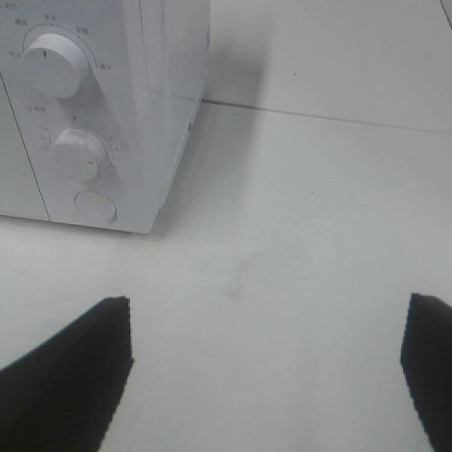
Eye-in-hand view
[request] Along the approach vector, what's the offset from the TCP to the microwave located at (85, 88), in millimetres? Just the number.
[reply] 234
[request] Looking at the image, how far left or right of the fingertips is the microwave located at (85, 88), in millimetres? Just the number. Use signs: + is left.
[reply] 121
